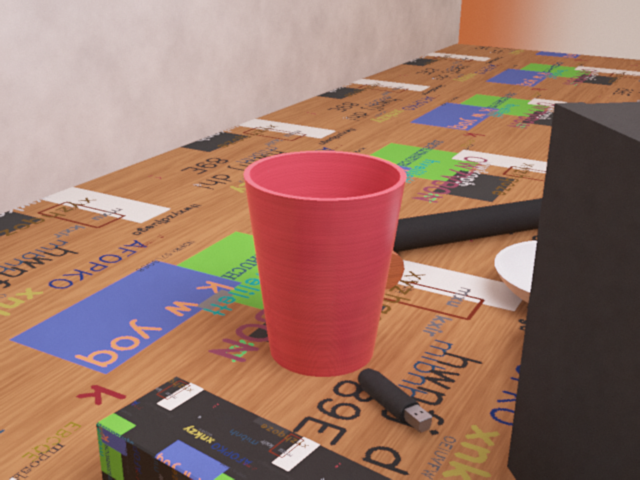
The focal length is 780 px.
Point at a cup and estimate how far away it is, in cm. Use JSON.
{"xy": [323, 254], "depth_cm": 38.8}
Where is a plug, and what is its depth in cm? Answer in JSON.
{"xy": [394, 399], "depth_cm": 38.8}
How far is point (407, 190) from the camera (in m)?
0.722
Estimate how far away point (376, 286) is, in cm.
41.3
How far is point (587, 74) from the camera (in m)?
1.285
